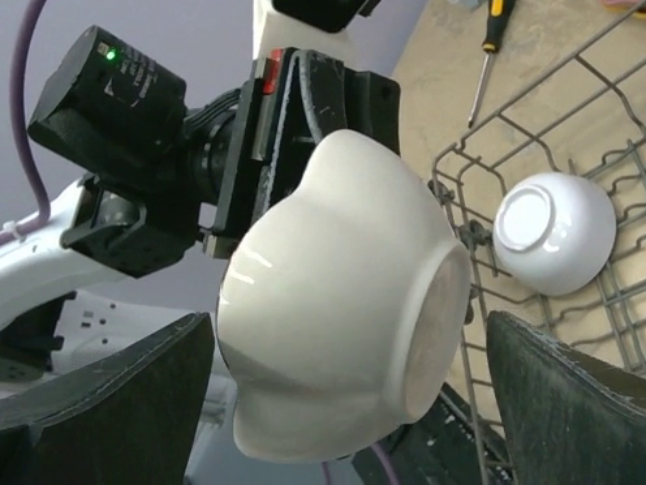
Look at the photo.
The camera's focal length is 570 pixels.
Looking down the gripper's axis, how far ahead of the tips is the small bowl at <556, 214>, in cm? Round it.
about 24cm
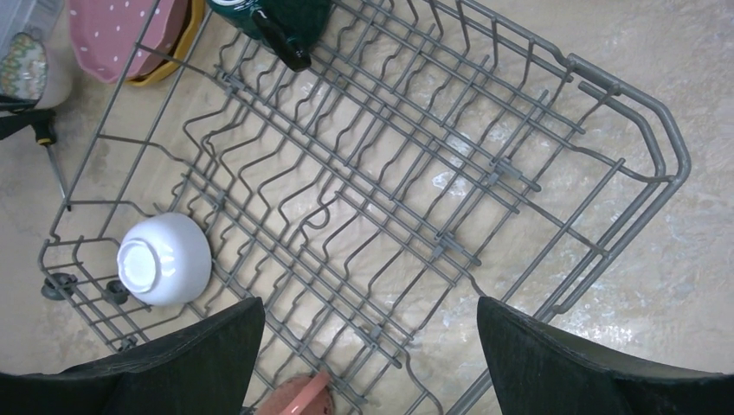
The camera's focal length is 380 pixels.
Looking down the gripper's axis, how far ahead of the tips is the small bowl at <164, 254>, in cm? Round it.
about 18cm
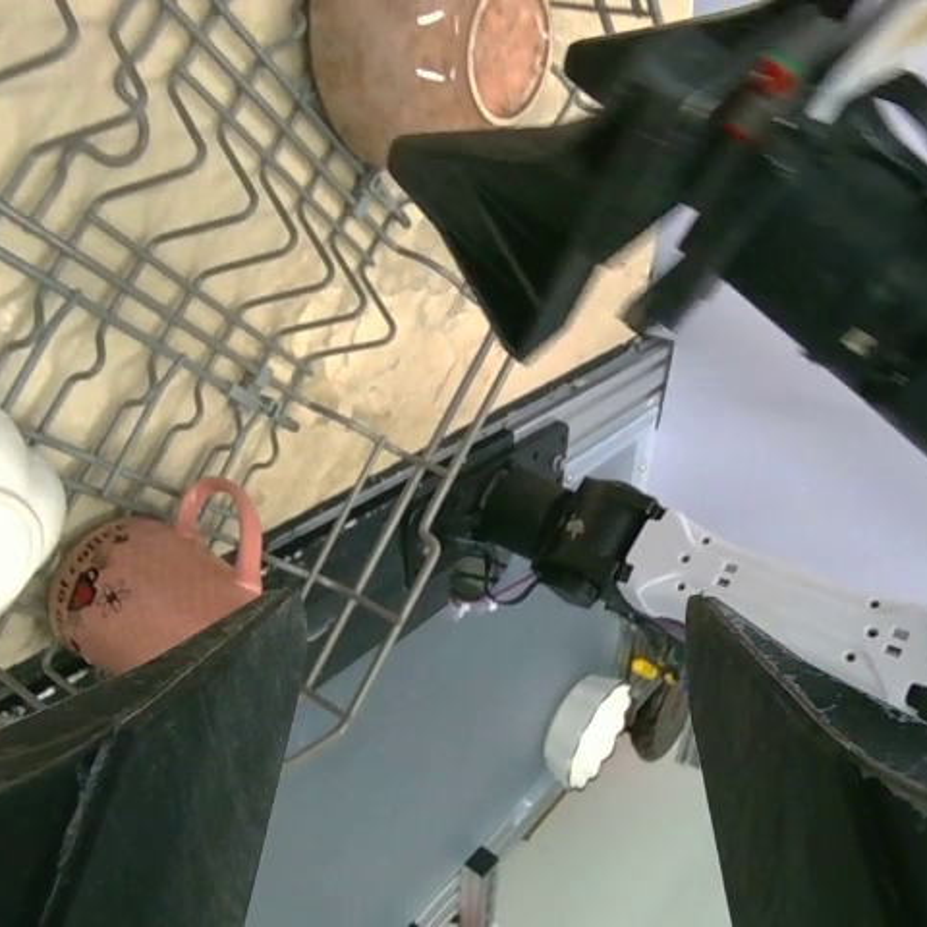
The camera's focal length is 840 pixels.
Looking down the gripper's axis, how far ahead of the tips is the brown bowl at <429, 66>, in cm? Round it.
about 29cm
